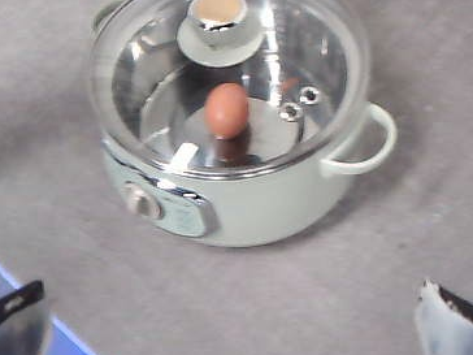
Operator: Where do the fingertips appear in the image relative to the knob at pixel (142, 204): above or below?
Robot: below
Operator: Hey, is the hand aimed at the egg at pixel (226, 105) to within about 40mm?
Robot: no
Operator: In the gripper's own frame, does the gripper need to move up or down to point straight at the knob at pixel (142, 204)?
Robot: down
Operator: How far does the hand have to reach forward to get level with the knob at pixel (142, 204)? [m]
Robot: 0.325m
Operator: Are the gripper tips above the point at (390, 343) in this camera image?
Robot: yes
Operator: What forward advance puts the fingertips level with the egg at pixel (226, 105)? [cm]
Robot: 40.1cm
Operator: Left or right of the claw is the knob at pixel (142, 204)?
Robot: left
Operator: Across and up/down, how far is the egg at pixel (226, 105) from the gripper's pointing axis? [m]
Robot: left by 0.006m, down by 0.054m
